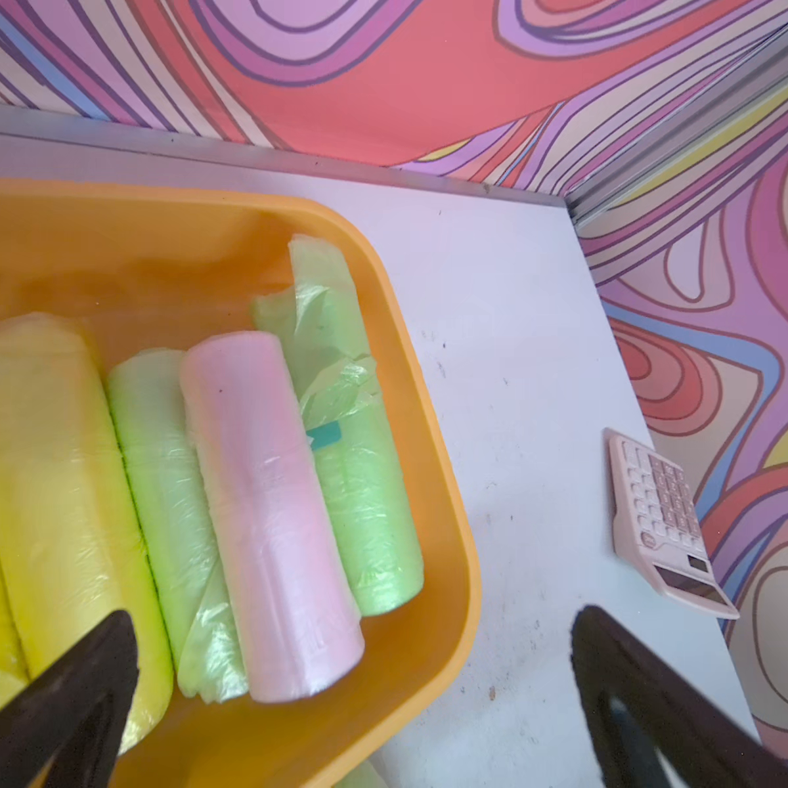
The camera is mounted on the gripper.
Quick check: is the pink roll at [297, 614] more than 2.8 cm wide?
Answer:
yes
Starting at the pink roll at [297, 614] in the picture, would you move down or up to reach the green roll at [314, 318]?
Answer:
up
